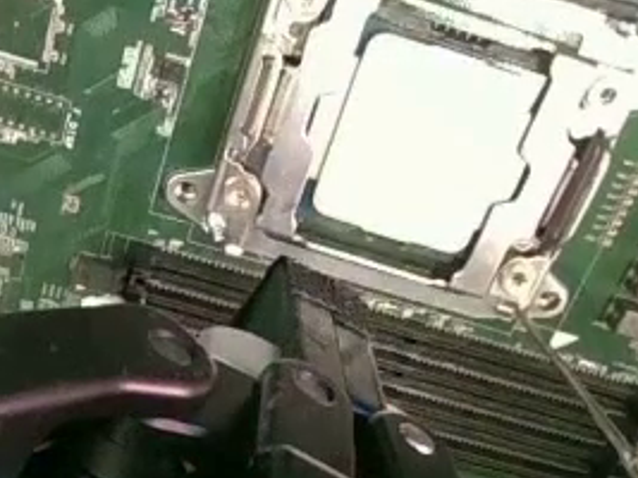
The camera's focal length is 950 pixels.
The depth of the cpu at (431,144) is 21.2 cm.
